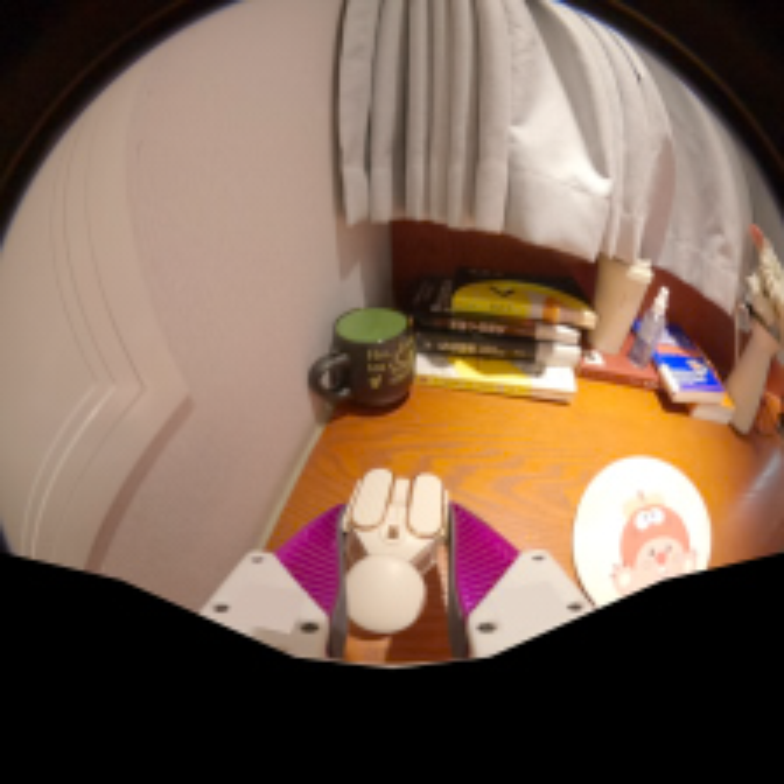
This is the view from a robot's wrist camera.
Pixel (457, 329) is 2.2 inches above the work surface.
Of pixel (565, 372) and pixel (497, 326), pixel (565, 372) is lower.
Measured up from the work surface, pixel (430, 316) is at 2.7 inches.
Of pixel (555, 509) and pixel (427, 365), pixel (555, 509) is lower.
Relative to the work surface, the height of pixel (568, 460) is 0.0 inches.
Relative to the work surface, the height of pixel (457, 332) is 2.2 inches.
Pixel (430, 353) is 1.0 inches above the work surface.
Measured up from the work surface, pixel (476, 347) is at 1.7 inches.
